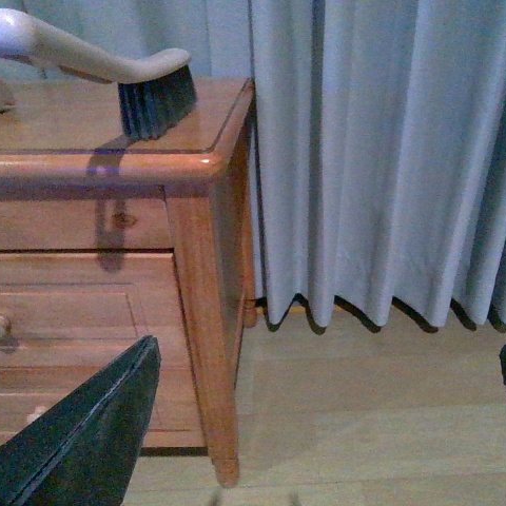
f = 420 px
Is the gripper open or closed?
Open
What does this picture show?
A brush with a pale handle and dark bristles is at the top of a wooden cabinet with drawers, beside a light blue-grey curtain and a pale wooden floor.
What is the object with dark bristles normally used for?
Scrubbing or brushing things clean
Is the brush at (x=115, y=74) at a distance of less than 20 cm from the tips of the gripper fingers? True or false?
false
